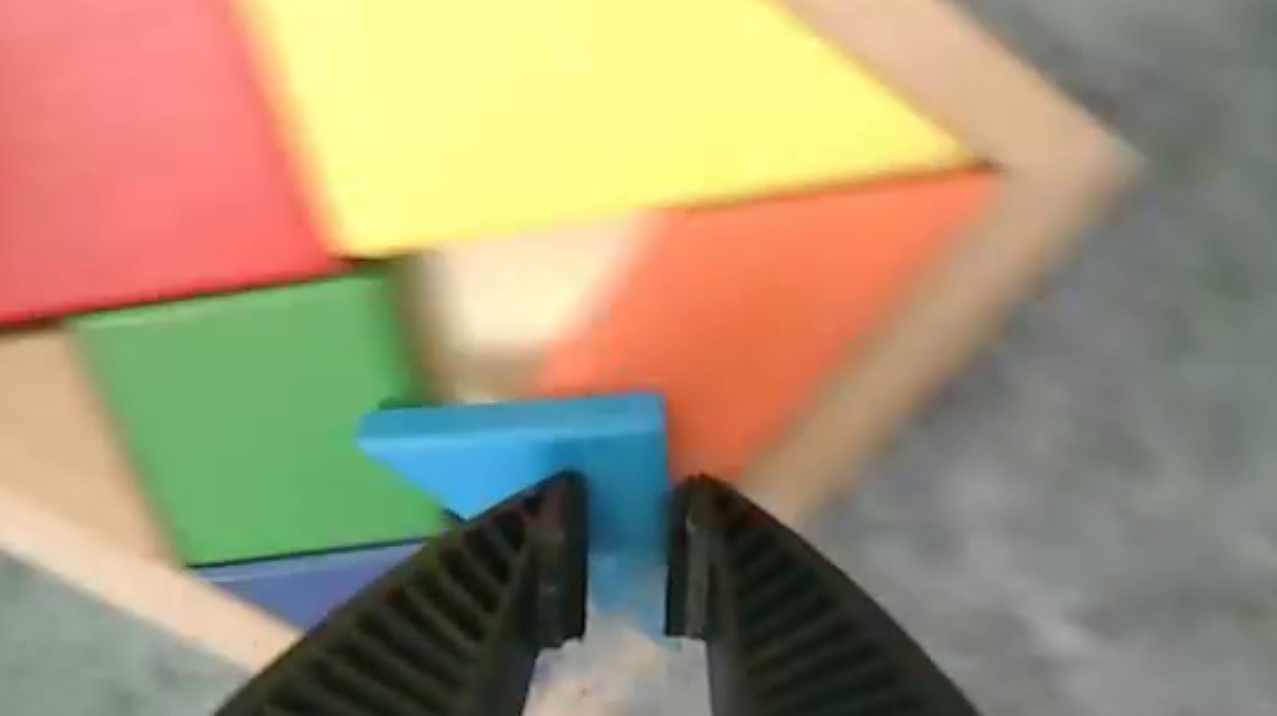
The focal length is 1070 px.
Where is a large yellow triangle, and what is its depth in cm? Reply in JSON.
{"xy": [514, 8], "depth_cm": 10.7}
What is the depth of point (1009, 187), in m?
0.115
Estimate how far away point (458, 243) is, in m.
0.122
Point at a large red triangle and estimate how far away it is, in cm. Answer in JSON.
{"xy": [64, 130], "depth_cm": 11.4}
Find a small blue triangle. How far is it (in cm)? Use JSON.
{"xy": [524, 439], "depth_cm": 12.6}
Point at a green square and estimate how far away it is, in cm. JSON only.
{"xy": [253, 413], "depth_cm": 12.9}
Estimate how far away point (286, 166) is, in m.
0.115
